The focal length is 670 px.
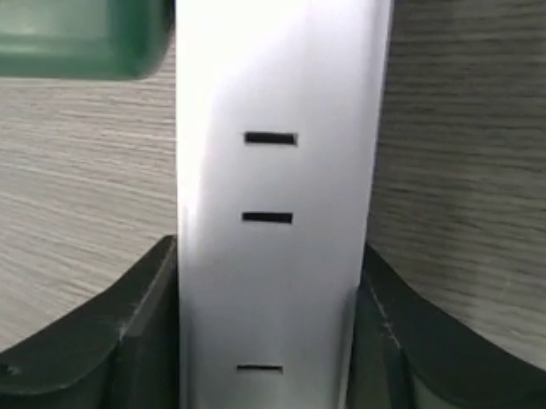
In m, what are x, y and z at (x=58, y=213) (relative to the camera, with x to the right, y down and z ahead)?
(-0.089, 0.004, 0.280)

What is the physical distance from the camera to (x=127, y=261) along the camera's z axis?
10.06 inches

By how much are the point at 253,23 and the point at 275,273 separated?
4.0 cm

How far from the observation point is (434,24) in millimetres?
145

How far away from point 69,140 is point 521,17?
0.18 meters

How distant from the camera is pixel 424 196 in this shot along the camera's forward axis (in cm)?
16.0

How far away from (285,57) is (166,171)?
0.13 metres

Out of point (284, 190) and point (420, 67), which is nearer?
point (284, 190)

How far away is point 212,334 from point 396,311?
0.107ft

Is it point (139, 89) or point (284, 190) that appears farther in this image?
point (139, 89)

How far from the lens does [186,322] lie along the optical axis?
11.4 cm

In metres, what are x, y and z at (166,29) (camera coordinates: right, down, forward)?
(-0.016, -0.026, 0.099)

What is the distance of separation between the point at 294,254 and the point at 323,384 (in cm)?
2.5

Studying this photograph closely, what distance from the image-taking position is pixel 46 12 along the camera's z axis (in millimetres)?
90

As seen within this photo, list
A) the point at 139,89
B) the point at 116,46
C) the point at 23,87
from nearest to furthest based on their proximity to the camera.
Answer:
the point at 116,46, the point at 139,89, the point at 23,87

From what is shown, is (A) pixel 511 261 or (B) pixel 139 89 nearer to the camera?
(A) pixel 511 261

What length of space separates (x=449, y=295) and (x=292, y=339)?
2.54 inches

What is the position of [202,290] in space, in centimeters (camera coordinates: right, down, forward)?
(-1.2, 1.4, 11.1)

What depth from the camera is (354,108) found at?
10.0 centimetres

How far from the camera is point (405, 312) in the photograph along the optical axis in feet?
0.32

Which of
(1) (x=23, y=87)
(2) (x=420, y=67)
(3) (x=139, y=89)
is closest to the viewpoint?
(2) (x=420, y=67)

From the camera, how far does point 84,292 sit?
28.5cm

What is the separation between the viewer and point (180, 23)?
3.74 inches
